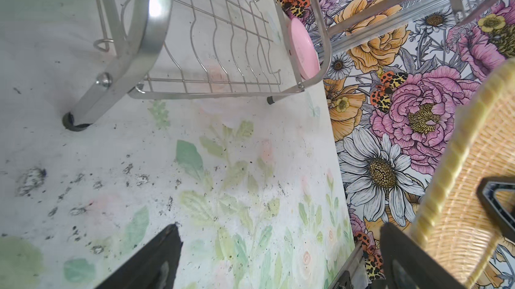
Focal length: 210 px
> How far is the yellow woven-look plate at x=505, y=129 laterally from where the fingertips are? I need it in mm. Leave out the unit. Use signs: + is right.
+201
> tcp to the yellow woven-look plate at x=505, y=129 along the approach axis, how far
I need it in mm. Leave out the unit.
96
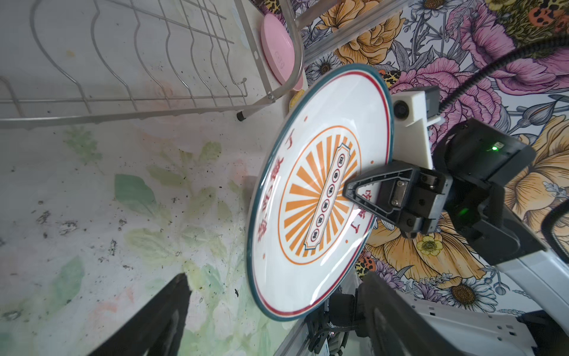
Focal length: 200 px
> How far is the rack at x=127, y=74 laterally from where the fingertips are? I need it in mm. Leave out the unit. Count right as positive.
-168
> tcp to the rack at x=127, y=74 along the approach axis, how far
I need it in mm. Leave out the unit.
190
